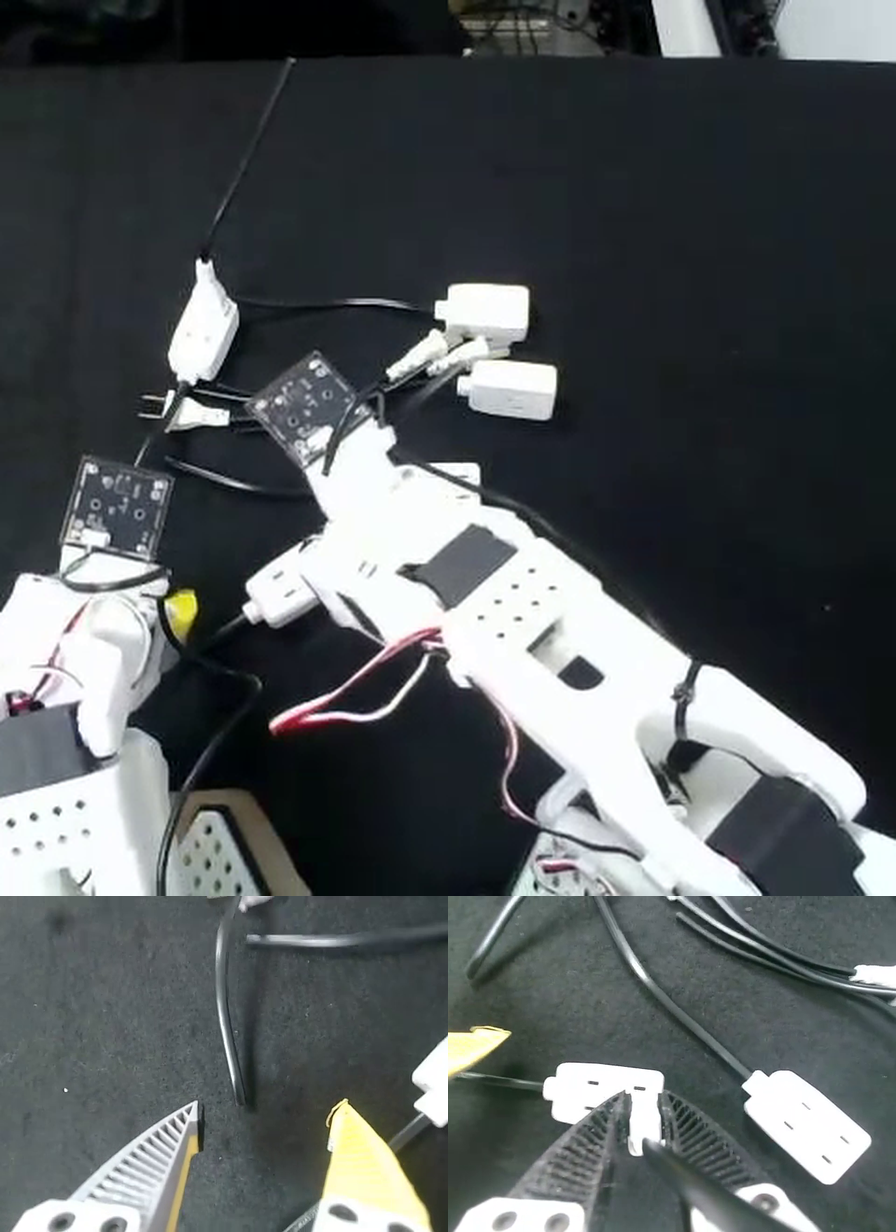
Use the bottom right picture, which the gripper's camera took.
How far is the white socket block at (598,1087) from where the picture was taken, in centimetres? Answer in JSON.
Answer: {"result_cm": 14.5}
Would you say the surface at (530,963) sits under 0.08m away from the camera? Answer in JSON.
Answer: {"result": false}
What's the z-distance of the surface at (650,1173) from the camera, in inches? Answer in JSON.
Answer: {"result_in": 6.2}
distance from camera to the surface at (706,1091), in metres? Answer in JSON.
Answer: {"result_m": 0.160}
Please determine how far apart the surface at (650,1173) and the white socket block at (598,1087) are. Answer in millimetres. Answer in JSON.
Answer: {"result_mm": 52}
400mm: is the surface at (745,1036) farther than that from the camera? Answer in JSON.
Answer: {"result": false}
